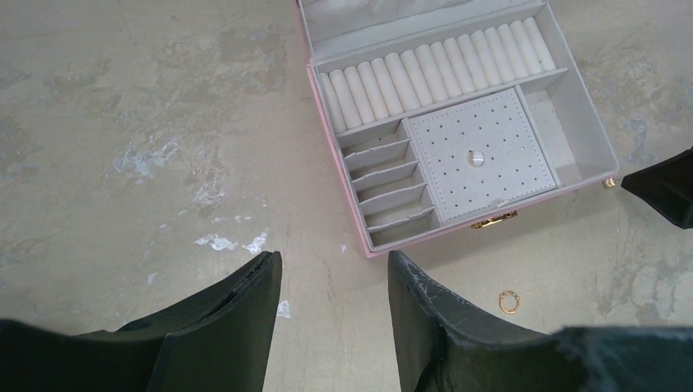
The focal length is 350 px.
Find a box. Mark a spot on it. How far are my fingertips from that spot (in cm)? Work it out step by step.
Where the fingertips would meet: pixel (333, 258), depth ≈ 14.8 cm
Box: pixel (485, 142), depth ≈ 30.1 cm
Forward = object depth − fingertip depth = 30.1 − 14.8 = 15.3 cm
Right of the fingertips ≈ 12.2 cm
Down from the fingertips ≈ -7.4 cm
Total distance = √(forward² + right² + down²) = √(15.3² + 12.2² + (-7.4)²) = 20.9 cm
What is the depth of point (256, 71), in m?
0.380
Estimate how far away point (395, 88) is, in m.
0.314
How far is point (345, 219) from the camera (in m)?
0.360
